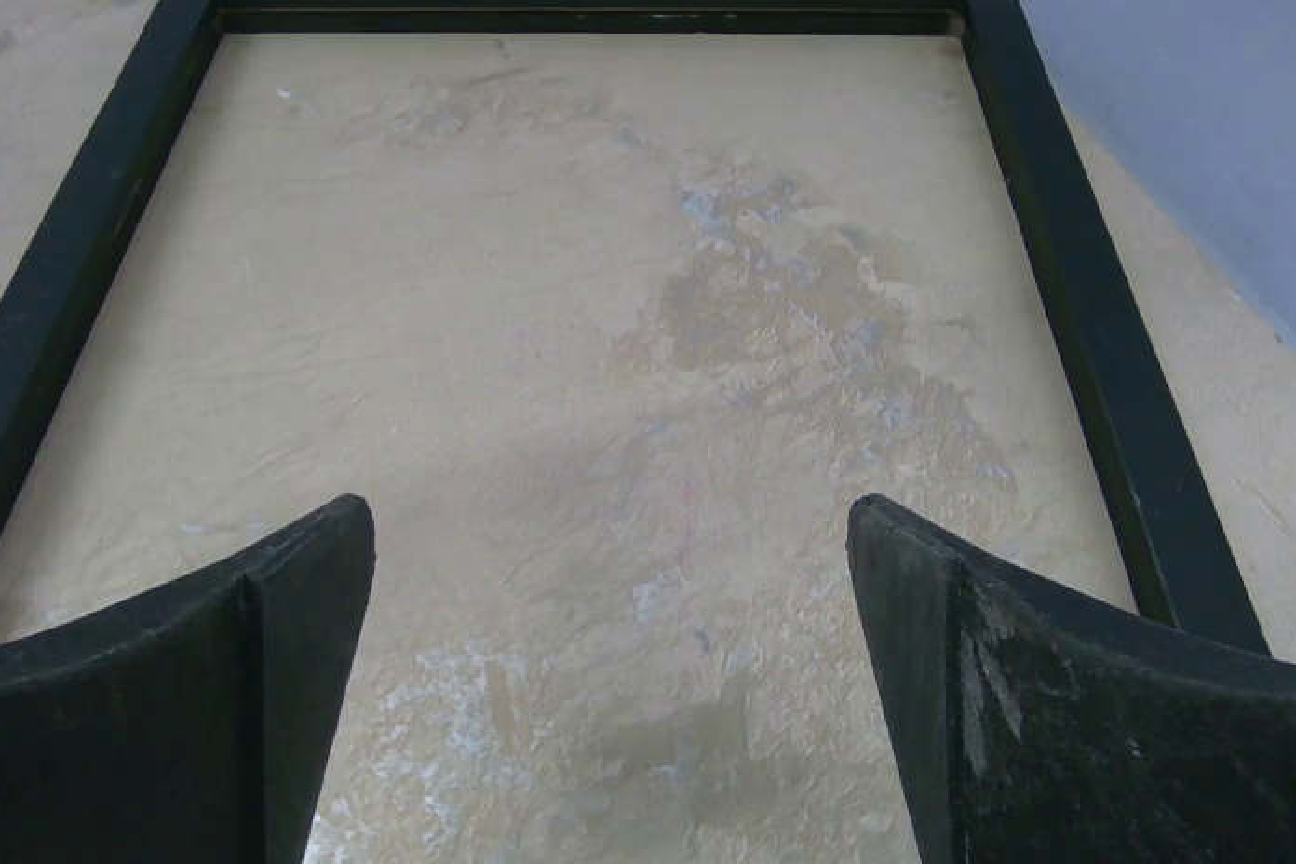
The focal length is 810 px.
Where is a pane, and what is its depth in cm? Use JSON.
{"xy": [583, 291], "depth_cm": 26.1}
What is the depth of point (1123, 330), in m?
0.239
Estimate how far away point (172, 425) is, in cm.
23.7
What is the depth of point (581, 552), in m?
0.216
